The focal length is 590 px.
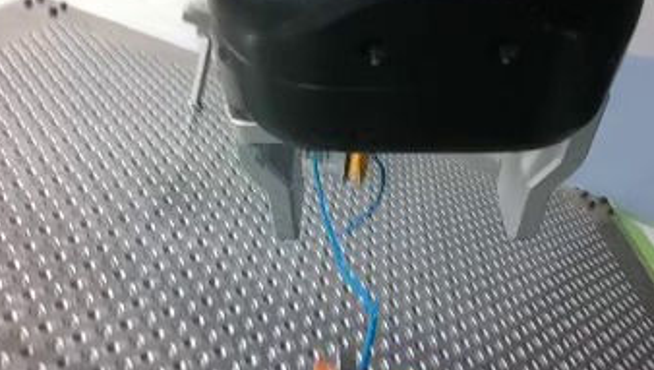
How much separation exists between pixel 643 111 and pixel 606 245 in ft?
1.739

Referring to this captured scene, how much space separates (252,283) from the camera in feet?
1.461

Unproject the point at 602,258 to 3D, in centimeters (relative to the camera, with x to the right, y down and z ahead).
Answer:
(32.4, 8.6, 67.8)

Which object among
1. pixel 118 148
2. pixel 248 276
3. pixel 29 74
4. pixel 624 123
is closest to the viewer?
pixel 248 276

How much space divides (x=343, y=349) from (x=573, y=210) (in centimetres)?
48.5

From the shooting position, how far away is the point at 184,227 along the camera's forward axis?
475 mm

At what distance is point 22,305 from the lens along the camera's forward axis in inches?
14.27

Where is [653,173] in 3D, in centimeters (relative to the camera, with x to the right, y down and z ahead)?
(58.8, -2.1, 103.8)

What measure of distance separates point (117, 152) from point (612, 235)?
1.968 ft

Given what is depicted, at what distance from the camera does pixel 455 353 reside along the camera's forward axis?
1.486 feet

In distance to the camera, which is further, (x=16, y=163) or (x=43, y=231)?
(x=16, y=163)

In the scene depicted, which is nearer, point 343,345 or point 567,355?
point 343,345

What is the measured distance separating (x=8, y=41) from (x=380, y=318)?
1.618 feet

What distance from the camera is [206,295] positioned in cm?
41.9

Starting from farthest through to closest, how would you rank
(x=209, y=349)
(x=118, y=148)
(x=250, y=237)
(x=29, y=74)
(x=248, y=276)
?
(x=29, y=74)
(x=118, y=148)
(x=250, y=237)
(x=248, y=276)
(x=209, y=349)

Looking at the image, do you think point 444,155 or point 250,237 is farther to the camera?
point 444,155

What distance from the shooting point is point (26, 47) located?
25.45 inches

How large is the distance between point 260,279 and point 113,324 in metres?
0.114

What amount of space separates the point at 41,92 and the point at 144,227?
215 mm

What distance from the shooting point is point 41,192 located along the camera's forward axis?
0.457 m

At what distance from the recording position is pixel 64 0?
0.783 metres

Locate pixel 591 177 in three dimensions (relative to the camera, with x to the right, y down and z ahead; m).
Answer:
(0.475, -0.014, 1.040)

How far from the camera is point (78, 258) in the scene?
1.345 ft
